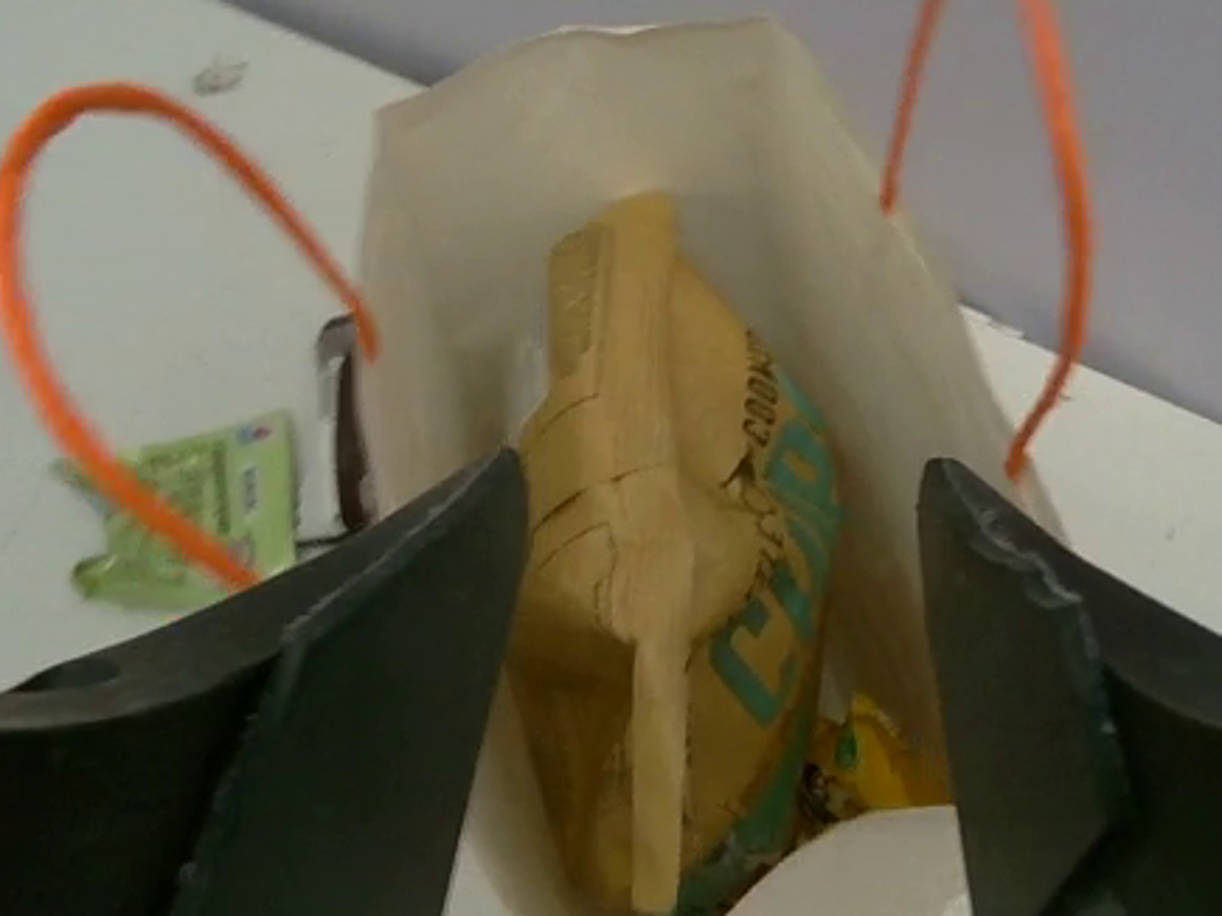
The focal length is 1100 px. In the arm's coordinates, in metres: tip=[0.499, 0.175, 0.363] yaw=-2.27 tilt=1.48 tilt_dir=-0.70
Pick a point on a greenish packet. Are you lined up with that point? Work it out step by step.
Greenish packet: at (226, 479)
Spot straight below the gripper: (723, 738)
Offset right in the picture ≈ -0.233 m
Offset up in the picture ≈ 0.165 m
Picture right, in the arm's axes = (cos(yaw), sin(yaw)) = (cos(-2.27), sin(-2.27)) = (-0.644, -0.765)
Picture up, in the arm's axes = (-sin(yaw), cos(yaw)) = (0.765, -0.644)
Move = offset right * picture right + offset up * picture up = -0.233 * (-0.644, -0.765) + 0.165 * (0.765, -0.644) = (0.276, 0.072) m
Target = tip + move = (0.499, 0.175) + (0.276, 0.072) = (0.775, 0.247) m
Distance to move = sqrt(0.276^2 + 0.072^2) = 0.285 m
Lined up (within 0.02 m)? 0.285 >= 0.02, so no
